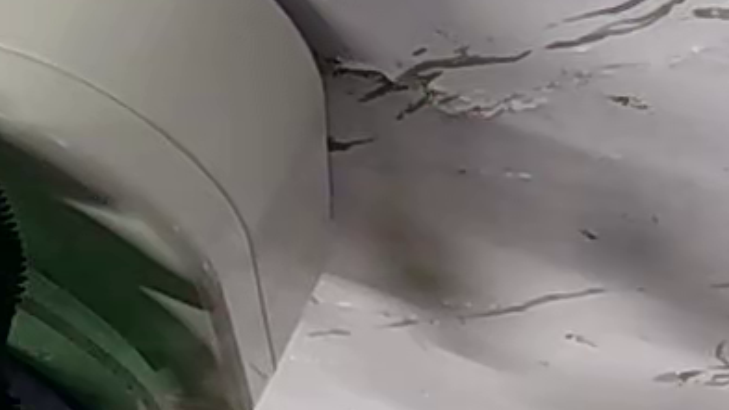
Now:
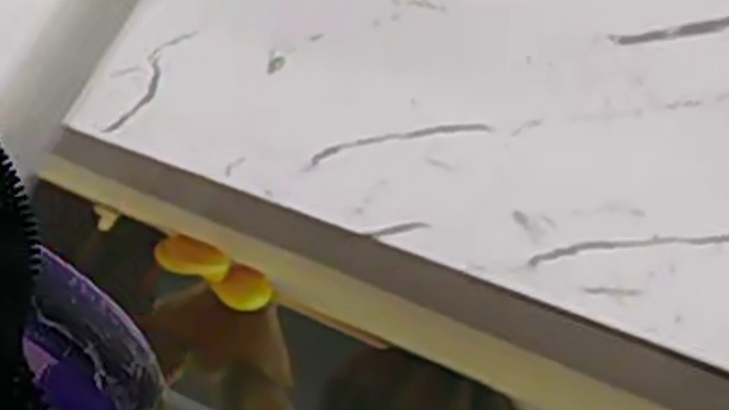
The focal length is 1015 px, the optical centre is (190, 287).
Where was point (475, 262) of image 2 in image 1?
out of view
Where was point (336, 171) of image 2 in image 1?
out of view
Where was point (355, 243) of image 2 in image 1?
out of view
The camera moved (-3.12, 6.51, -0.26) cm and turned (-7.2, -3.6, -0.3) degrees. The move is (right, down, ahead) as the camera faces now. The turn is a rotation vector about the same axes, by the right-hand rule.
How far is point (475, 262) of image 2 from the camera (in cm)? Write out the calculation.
Match in image 1: out of view, so can't triangulate
Depth by eye ~ 39.3 cm
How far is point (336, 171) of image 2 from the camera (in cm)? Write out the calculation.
Match in image 1: out of view, so can't triangulate
Depth by eye ~ 38.5 cm
